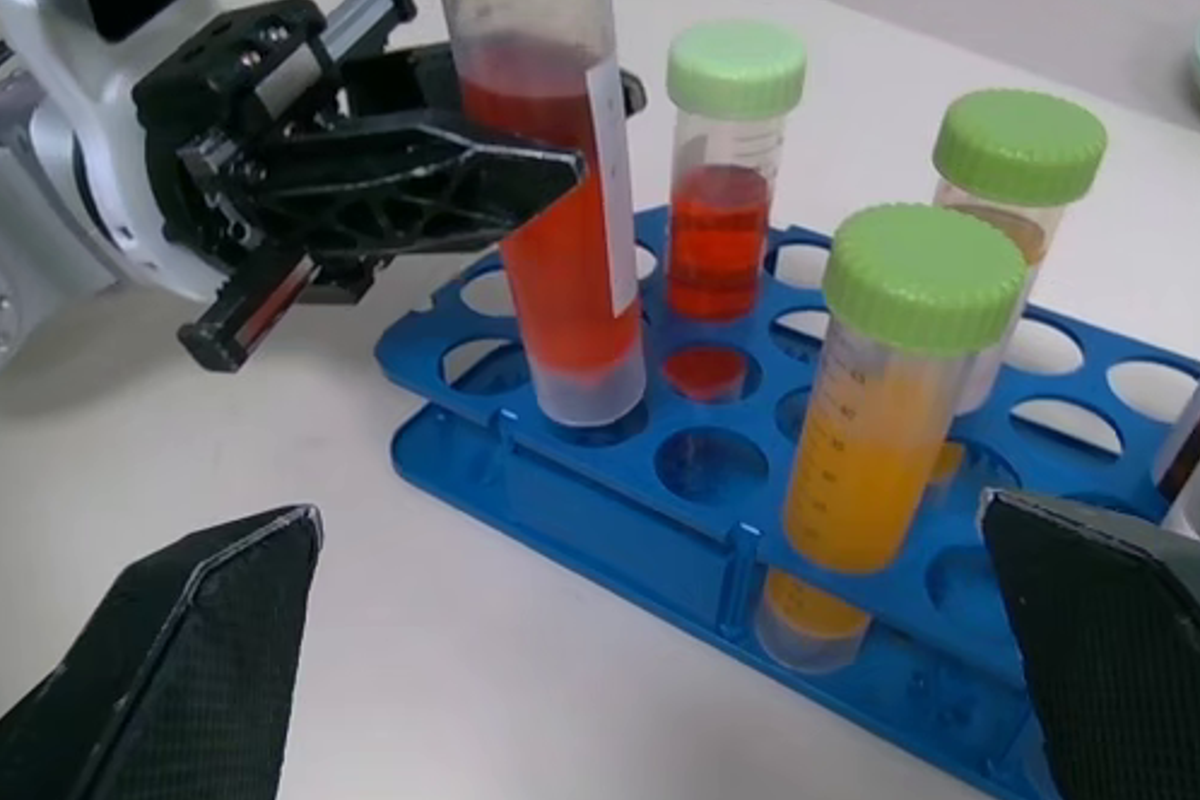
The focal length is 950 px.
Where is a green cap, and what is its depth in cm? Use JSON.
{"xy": [1027, 148], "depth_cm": 20.2}
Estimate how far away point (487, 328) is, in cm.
27.3
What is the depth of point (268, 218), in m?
0.20
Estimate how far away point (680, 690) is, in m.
0.24
